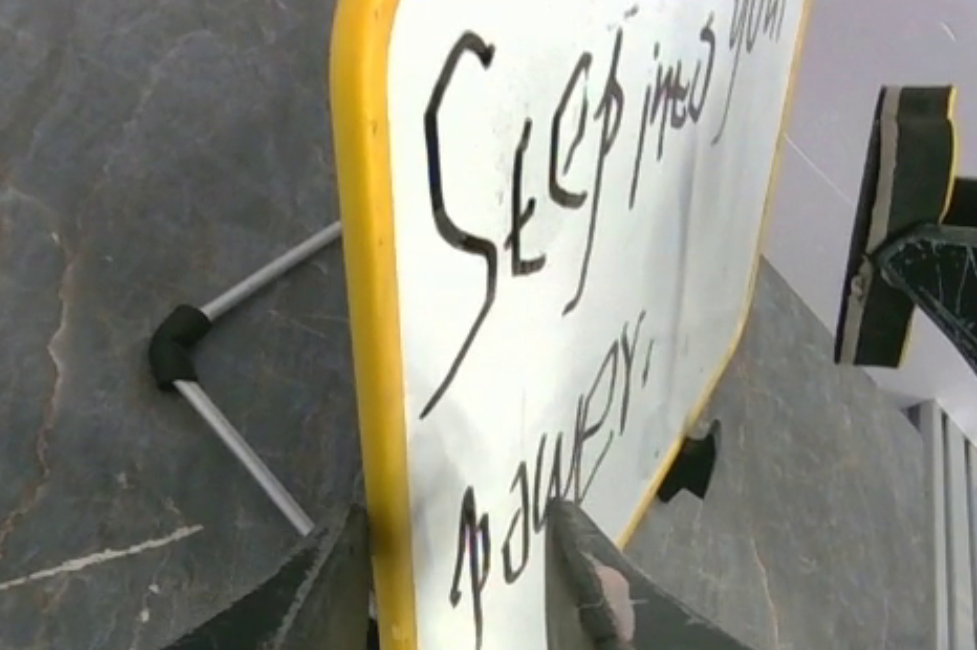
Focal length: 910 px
(1) Along the approach direction, how far is the board seen at 565,36 past the fingertips?
(A) 0.221 meters
(B) 0.097 meters
(C) 0.064 meters
(D) 0.147 meters
Solution: C
(2) In this picture, the board seen at 565,36 is left of the gripper or right?
(A) left
(B) right
Solution: B
